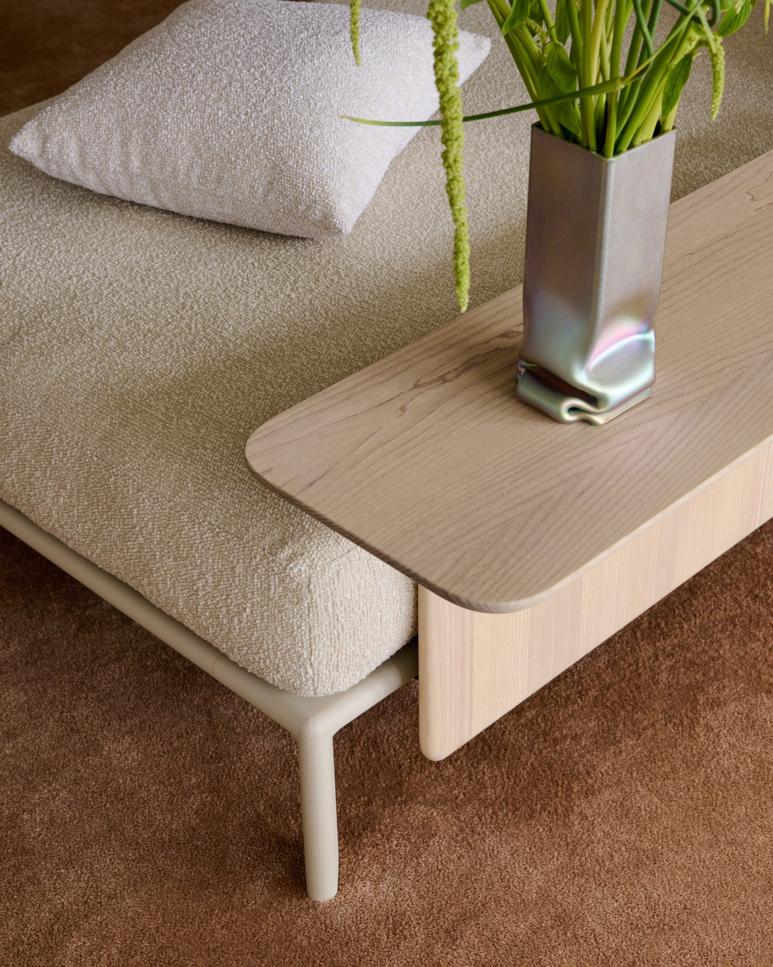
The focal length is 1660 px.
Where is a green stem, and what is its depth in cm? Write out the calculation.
Location: (500, 112)
Edges: (338, 115), (628, 83)
Size in pixels = sqrt((628 - 338)^2 + (115 - 83)^2) = 292 px
Real size ≈ 21.3 cm
Distance from the camera = focal length * real size / size in pixels = 1660 * 21.3 / 292 = 121.1 cm
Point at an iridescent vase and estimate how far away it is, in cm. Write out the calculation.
Location: (593, 275)
Edges: (576, 421), (602, 157)
Size in pixels = sqrt((602 - 576)^2 + (421 - 157)^2) = 265 px
Real size ≈ 21.9 cm
Distance from the camera = focal length * real size / size in pixels = 1660 * 21.9 / 265 = 137.2 cm
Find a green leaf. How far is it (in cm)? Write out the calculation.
Location: (561, 108)
Edges: (540, 68), (579, 136)
Size in pixels = sqrt((579 - 540)^2 + (136 - 68)^2) = 78 px
Real size ≈ 6.1 cm
Distance from the camera = focal length * real size / size in pixels = 1660 * 6.1 / 78 = 129.8 cm
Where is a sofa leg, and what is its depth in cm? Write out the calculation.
Location: (319, 815)
Edges: (315, 736), (323, 898)
Size in pixels = sqrt((323 - 315)^2 + (898 - 736)^2) = 162 px
Real size ≈ 15.6 cm
Distance from the camera = focal length * real size / size in pixels = 1660 * 15.6 / 162 = 159.9 cm
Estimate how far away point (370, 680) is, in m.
1.576
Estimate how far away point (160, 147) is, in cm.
193.3
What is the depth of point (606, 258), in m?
1.347
